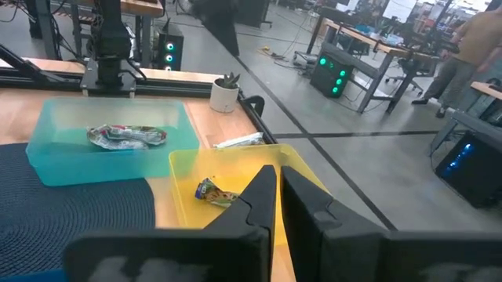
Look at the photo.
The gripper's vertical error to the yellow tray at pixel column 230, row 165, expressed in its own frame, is 0.174 m down.
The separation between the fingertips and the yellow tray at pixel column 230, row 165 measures 0.406 m.
